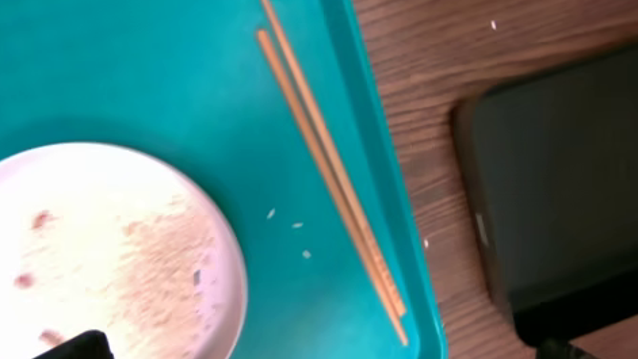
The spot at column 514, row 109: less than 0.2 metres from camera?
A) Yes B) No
B) No
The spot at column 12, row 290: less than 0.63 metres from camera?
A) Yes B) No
A) Yes
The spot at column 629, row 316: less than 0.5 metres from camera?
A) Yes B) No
A) Yes
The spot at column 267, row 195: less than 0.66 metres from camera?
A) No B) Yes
B) Yes
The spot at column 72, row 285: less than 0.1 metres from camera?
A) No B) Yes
A) No
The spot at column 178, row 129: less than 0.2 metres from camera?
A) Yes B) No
B) No
